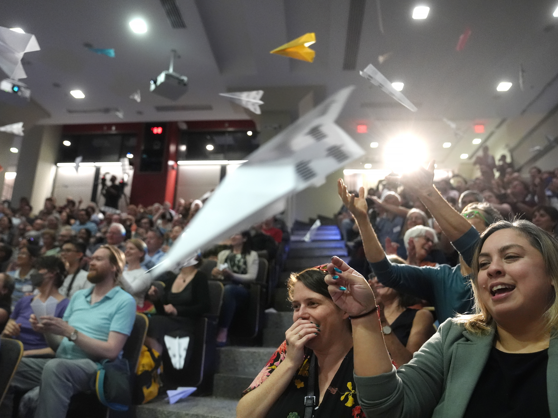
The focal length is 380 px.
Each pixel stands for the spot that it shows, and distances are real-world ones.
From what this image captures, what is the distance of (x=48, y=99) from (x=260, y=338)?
5911 mm

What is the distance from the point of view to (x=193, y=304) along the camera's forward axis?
7.63ft

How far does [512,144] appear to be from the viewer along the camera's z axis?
25.4 feet

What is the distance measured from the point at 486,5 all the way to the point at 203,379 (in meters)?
4.41

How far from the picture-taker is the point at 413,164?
1.31 meters

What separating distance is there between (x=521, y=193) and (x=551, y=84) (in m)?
2.75

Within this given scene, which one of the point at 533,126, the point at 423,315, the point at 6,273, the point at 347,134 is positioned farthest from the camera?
the point at 533,126

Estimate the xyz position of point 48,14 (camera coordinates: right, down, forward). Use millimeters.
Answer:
(-2589, -2180, 4263)

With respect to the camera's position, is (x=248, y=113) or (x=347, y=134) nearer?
(x=347, y=134)

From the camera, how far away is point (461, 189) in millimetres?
4814

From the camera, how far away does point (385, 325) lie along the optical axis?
4.86ft

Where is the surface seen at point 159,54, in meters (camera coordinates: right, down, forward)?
(-1.59, -2.05, 5.02)

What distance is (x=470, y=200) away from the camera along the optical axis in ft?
8.07

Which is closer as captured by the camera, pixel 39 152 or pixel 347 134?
pixel 347 134

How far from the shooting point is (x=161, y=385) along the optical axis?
227cm

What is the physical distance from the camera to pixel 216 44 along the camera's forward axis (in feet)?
16.4

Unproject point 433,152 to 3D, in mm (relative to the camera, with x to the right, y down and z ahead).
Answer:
(3156, -1159, 7690)

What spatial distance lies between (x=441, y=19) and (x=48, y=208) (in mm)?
6499

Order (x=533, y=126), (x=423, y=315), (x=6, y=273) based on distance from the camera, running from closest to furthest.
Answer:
(x=423, y=315) → (x=6, y=273) → (x=533, y=126)

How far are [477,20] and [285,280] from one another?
351cm

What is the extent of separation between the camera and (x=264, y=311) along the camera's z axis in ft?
9.53

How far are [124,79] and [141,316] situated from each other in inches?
183
